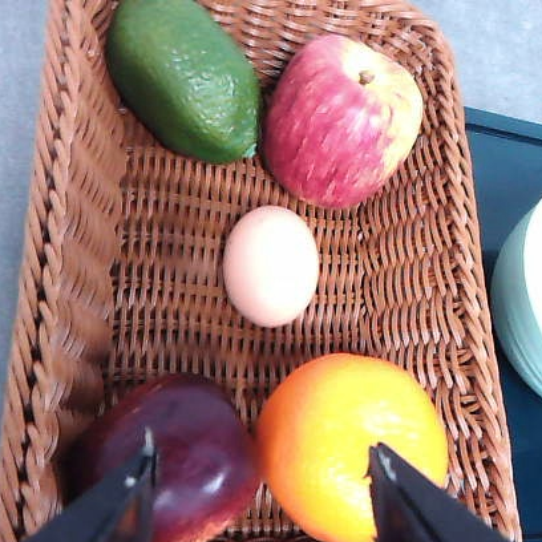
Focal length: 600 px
Check whether the red-yellow apple at (x=342, y=120) measures more than 4cm from side to side.
Yes.
Looking at this photo, is the green avocado at (x=185, y=76) or the dark red-purple fruit at (x=176, y=457) farther from where the picture was taken?
green avocado
